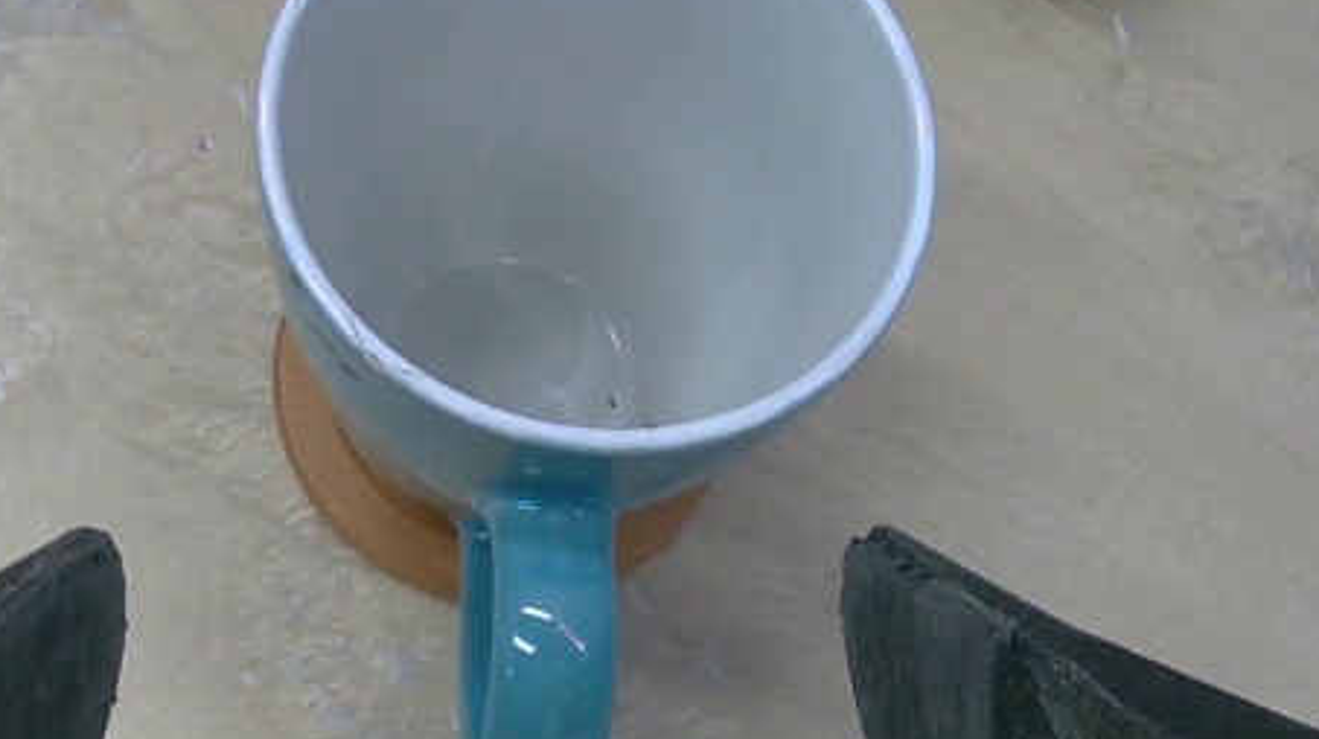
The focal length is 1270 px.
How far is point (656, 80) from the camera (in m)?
0.190
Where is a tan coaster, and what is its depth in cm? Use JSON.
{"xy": [391, 522], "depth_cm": 23.6}
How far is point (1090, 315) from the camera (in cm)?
27.6
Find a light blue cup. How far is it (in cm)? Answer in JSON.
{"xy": [595, 126], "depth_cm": 20.3}
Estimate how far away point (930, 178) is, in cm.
15.0
